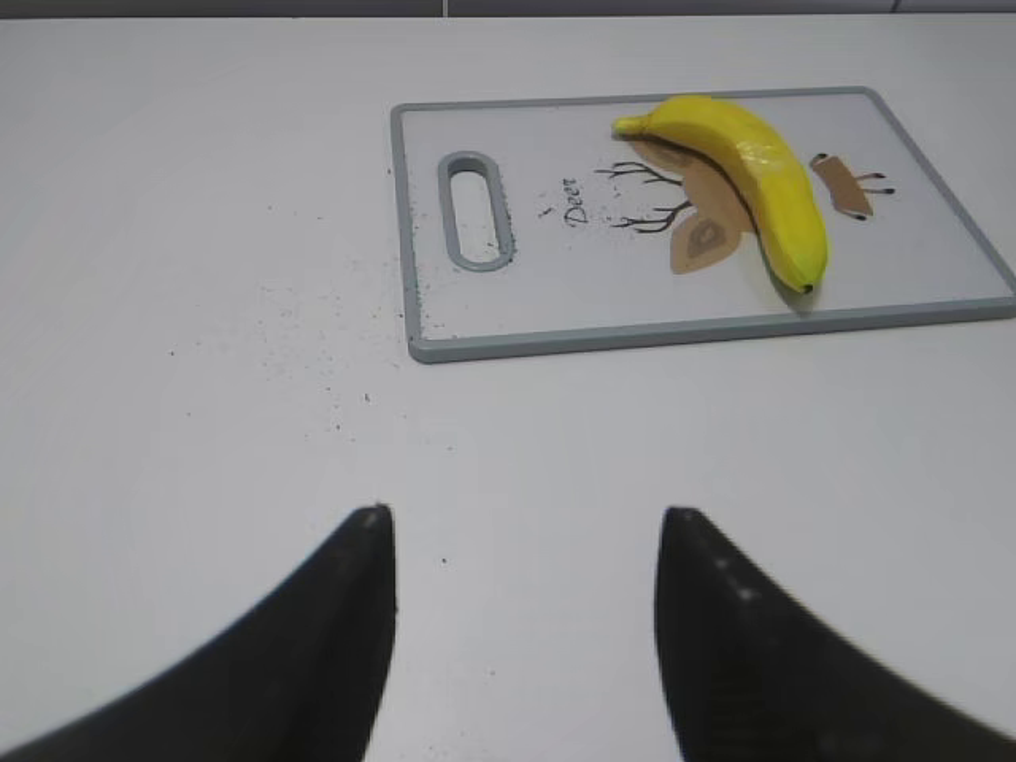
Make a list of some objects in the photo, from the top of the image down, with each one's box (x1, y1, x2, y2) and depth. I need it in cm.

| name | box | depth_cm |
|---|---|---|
| white cutting board | [392, 87, 1016, 362] | 45.3 |
| yellow banana | [613, 95, 829, 294] | 45.6 |

